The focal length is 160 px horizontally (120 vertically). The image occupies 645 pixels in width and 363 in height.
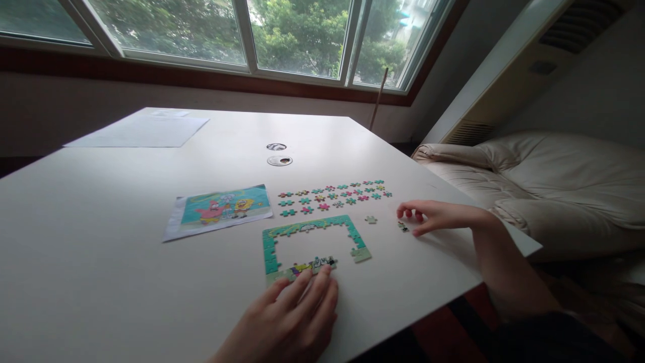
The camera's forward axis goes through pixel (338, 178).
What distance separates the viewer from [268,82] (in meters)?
1.20

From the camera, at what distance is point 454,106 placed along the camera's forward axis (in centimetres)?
145.2

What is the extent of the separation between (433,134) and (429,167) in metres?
0.69

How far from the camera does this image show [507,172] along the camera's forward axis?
1.41 m

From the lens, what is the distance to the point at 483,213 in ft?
0.74

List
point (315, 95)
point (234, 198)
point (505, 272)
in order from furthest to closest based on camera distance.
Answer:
point (315, 95) > point (234, 198) > point (505, 272)

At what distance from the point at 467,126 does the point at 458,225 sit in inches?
72.54

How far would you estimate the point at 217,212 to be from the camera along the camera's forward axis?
27.6 centimetres

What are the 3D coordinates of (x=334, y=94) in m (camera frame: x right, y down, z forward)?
(-0.039, -0.980, 1.367)

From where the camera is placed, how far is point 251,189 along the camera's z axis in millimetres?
329

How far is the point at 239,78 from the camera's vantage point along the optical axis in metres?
1.15

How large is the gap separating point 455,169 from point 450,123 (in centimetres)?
66.3

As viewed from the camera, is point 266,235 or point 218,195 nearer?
point 266,235

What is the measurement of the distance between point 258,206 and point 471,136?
2075 millimetres

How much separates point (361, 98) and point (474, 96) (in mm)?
954

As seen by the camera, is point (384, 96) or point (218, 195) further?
point (384, 96)

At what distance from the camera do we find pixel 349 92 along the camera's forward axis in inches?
55.07

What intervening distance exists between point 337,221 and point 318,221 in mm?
34

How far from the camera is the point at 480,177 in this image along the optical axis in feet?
4.29

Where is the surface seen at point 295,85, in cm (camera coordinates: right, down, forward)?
(-34.9, -99.2, 124.2)

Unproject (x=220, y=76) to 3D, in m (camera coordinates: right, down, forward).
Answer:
(-0.858, -0.984, 1.123)

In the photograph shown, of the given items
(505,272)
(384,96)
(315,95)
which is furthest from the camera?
(384,96)

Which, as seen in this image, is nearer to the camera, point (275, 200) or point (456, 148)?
point (275, 200)
